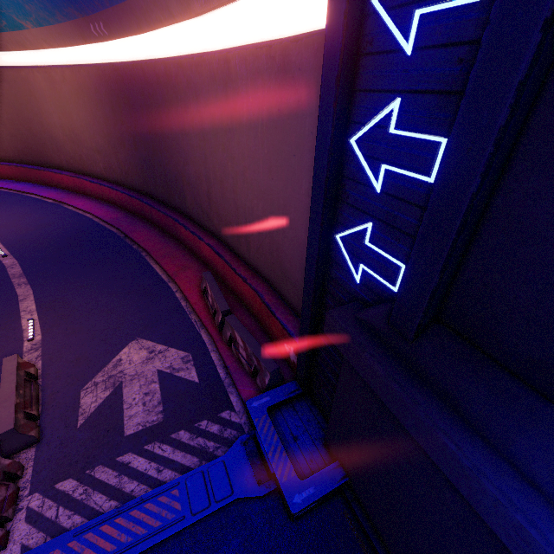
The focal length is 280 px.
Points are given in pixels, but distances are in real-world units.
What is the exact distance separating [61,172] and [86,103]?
7.17 metres

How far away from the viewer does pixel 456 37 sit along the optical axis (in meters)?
2.42

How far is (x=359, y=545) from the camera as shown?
5129mm

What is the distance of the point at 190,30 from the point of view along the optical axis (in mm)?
8789

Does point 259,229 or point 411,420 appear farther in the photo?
point 259,229

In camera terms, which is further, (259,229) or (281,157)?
(259,229)

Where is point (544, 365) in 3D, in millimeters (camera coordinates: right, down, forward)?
(2374, 789, 2463)

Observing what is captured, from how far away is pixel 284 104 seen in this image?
19.6 ft

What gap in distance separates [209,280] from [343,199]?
279 inches

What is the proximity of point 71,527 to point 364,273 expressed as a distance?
7216mm

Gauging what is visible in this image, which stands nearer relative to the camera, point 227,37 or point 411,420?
point 411,420

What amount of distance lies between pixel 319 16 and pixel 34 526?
10.9m

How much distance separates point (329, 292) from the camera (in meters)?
5.29

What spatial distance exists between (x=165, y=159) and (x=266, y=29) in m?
8.69

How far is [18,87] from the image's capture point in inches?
739

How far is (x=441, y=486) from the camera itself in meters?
3.34

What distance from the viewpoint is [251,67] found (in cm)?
655

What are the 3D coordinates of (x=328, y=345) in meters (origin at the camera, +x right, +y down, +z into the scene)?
(1.08, 1.44, 5.81)

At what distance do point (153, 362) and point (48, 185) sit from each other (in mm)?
22207

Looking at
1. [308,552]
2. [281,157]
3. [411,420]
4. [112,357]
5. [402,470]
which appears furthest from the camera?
[112,357]

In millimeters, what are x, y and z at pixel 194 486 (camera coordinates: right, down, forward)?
(-1724, 4378, 5777)

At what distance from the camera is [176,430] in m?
6.79

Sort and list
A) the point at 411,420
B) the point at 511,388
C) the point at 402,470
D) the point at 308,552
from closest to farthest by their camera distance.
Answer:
the point at 511,388 < the point at 411,420 < the point at 402,470 < the point at 308,552
